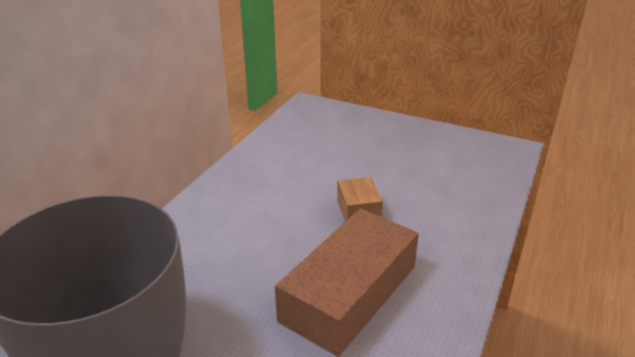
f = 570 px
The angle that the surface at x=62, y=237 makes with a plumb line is 2°.
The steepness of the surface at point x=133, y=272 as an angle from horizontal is 81°.
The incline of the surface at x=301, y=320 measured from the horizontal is 90°.
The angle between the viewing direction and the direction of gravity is 56°.
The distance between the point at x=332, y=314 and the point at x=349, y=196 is 276 mm.
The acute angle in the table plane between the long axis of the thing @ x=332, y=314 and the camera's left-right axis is 54°.
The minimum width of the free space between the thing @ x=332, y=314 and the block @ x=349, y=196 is 43 mm.
